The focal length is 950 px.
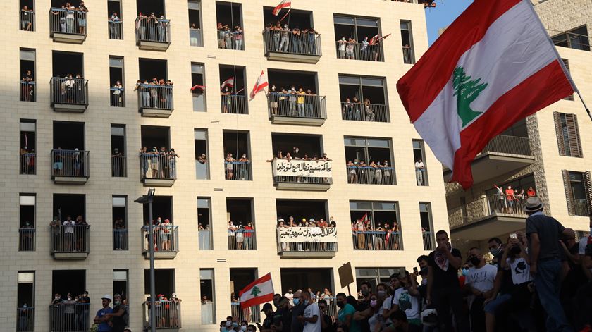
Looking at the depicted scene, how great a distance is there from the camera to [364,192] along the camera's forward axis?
48094 millimetres

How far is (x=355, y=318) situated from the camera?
2230cm

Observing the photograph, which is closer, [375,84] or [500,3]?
[500,3]

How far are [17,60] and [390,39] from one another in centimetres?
1974

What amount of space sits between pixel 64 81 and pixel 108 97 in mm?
2160

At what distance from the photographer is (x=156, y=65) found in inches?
1848

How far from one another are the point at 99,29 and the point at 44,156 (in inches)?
274

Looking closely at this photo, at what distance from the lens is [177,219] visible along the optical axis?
144 feet

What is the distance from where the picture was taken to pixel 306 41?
1935 inches

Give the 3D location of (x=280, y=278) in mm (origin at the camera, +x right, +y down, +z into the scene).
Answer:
(-755, 5369, 45125)

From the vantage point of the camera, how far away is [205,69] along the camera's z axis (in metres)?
46.8

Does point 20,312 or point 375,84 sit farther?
point 375,84

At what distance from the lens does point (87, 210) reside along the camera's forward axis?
42625 mm

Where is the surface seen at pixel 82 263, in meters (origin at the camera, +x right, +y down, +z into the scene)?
(-9.41, 4.32, 41.81)

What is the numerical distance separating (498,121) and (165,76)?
3293 cm

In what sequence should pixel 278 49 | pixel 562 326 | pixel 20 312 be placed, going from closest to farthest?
1. pixel 562 326
2. pixel 20 312
3. pixel 278 49

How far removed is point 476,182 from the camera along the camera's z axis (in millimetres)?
55125

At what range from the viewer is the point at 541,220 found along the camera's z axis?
1365 cm

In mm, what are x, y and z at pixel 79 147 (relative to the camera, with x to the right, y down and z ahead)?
(-10254, -867, 44844)

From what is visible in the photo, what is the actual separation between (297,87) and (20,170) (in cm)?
1551

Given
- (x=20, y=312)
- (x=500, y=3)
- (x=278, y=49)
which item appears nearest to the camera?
(x=500, y=3)

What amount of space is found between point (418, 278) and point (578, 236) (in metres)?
9.77
